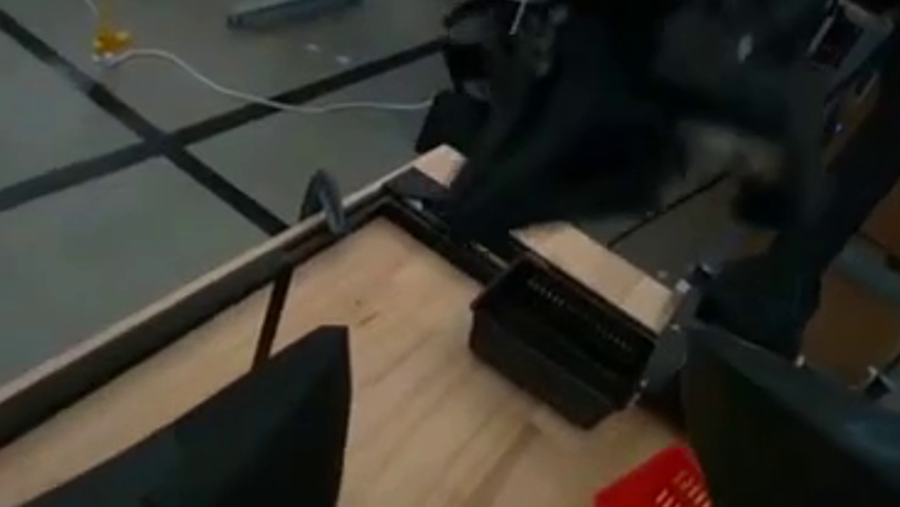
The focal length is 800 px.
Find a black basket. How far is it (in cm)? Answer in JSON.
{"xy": [556, 367], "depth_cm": 66.8}
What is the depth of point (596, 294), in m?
0.81
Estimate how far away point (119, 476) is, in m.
0.07
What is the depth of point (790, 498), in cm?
7.9
